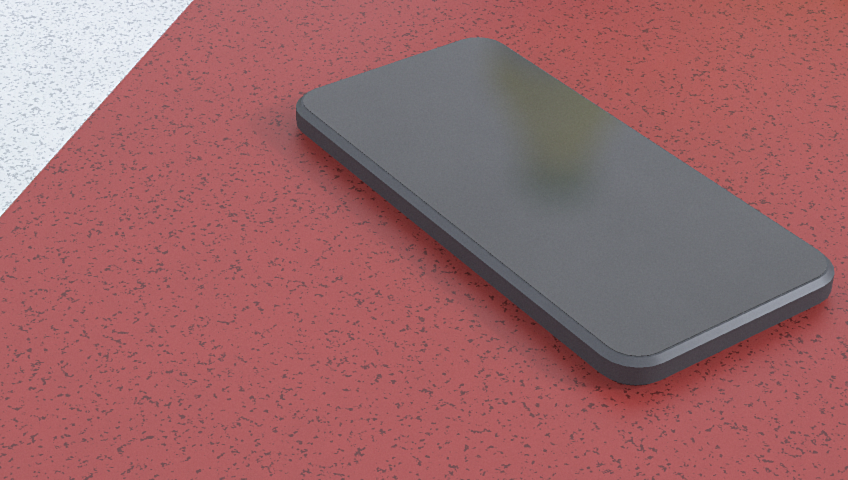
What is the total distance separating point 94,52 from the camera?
2124 mm

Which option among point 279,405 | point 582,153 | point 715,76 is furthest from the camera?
point 715,76

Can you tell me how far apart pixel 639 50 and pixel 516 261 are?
12.8 centimetres

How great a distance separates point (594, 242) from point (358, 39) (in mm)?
132

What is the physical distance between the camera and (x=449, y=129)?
471 mm

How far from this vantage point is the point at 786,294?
16.26 inches

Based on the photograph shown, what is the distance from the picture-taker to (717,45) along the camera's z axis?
52.9cm

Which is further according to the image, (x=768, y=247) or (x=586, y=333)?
(x=768, y=247)

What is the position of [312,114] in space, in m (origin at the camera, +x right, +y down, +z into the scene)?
(-0.030, -0.034, 0.477)

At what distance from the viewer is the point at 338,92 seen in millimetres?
486

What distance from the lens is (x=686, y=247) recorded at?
42.8cm

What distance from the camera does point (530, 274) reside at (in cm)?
41.8

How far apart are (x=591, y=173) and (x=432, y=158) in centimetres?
4.2

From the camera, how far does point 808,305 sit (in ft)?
1.372

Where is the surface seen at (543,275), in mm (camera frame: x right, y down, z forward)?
(28, 8, 417)

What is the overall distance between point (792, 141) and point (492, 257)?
109 mm

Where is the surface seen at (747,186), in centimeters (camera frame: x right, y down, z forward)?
(8.6, -1.4, 46.5)

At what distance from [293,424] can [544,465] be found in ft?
0.182

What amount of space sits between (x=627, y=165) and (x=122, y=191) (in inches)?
5.19

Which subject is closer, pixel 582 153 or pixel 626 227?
pixel 626 227

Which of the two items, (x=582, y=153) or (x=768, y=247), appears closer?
(x=768, y=247)

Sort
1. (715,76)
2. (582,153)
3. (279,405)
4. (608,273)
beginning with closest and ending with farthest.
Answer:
(279,405), (608,273), (582,153), (715,76)

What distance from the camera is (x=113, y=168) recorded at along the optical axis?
1.536ft
